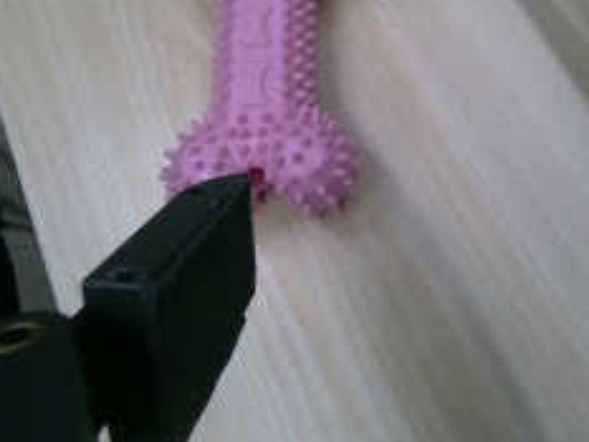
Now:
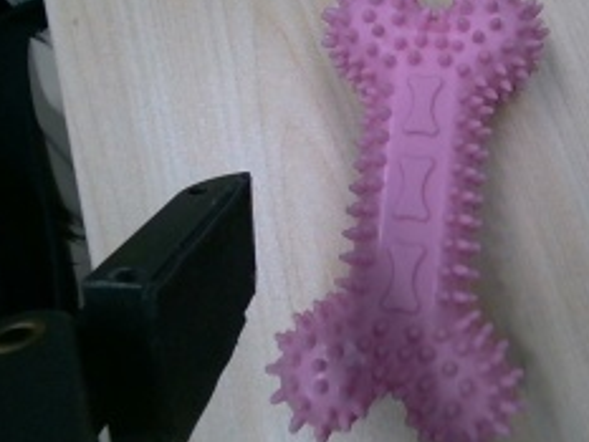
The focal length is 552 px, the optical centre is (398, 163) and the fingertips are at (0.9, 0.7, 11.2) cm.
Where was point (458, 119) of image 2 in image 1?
out of view
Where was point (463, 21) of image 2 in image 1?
out of view
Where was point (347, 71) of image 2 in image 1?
out of view
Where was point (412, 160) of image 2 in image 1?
[253, 8]
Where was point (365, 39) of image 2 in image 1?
out of view
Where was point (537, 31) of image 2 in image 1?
out of view
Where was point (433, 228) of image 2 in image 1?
[274, 49]
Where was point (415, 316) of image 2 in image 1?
[266, 106]
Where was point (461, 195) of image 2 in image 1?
[293, 27]
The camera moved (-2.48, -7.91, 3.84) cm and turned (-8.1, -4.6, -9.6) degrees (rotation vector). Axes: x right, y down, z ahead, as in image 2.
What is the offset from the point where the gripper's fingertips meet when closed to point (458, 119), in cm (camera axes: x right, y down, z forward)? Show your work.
In image 1: out of view, so can't triangulate
Estimated depth ≈ 13.3 cm
Right of the camera = (x - centre x) × depth / focal length = (458 - 398) × 13.3 / 552 = 1.4 cm
Down from the camera = (y - centre y) × depth / focal length = (119 - 163) × 13.3 / 552 = -1.1 cm
From the fingertips = (right, down, depth) - fingertips = (1.4, -1.1, 13.3) - (0.9, 0.7, 11.2) = (0.5, -1.8, 2.1) cm
Is that point where the fingertips would close? no
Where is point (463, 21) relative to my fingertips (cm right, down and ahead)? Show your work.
In image 1: out of view, so can't triangulate
Estimated depth ≈ 13.6 cm
Right of the camera = (x - centre x) × depth / focal length = (463 - 398) × 13.6 / 552 = 1.6 cm
Down from the camera = (y - centre y) × depth / focal length = (21 - 163) × 13.6 / 552 = -3.5 cm
From the fingertips = (right, down, depth) - fingertips = (1.6, -3.5, 13.6) - (0.9, 0.7, 11.2) = (0.7, -4.2, 2.4) cm
Is that point where the fingertips would close? no
